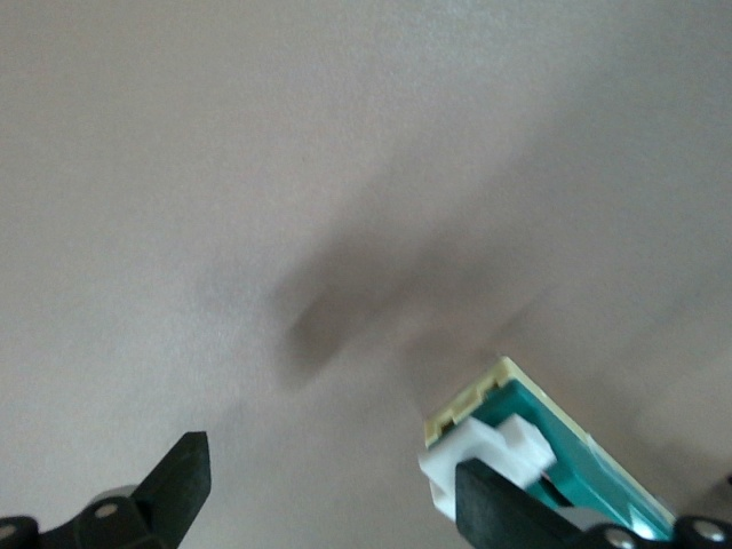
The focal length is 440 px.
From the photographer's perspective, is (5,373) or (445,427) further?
(5,373)

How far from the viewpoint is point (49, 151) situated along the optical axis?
167mm

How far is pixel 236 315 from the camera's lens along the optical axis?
17.6cm

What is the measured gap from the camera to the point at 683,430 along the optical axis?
169 mm

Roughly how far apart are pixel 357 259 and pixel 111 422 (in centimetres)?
13.6

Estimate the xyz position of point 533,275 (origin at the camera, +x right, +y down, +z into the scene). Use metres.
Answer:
(0.059, 0.000, 0.160)

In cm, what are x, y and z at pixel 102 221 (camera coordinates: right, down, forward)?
(-10.5, -2.2, 17.2)

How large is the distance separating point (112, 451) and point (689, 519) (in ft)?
0.716

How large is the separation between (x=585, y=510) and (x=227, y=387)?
0.137m

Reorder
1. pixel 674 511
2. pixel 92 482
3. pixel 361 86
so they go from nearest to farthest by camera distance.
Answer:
pixel 361 86
pixel 674 511
pixel 92 482

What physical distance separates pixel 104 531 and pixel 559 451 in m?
0.122

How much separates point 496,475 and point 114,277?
0.521 feet

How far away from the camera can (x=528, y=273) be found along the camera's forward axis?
6.29 inches

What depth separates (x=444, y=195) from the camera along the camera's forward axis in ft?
0.511

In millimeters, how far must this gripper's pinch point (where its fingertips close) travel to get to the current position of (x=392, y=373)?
32

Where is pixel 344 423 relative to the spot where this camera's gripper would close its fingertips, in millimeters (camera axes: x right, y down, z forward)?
(1, 2, 20)

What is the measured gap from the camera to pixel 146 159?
0.164 metres

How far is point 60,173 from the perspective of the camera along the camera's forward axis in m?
0.169

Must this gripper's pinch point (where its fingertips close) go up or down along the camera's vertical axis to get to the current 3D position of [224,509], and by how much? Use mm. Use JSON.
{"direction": "down", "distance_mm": 48}

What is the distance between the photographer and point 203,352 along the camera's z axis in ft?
0.598

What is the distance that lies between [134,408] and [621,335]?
0.202 metres

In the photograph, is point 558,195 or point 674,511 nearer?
point 558,195

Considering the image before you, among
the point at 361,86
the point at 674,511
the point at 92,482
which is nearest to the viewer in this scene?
the point at 361,86

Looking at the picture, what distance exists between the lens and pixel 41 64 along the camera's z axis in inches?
6.27

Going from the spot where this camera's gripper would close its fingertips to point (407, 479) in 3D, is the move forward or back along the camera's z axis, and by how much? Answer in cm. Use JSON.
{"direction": "forward", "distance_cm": 2.3}

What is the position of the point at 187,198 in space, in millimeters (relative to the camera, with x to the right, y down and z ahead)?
(-69, -29, 166)

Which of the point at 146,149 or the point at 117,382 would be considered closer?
the point at 146,149
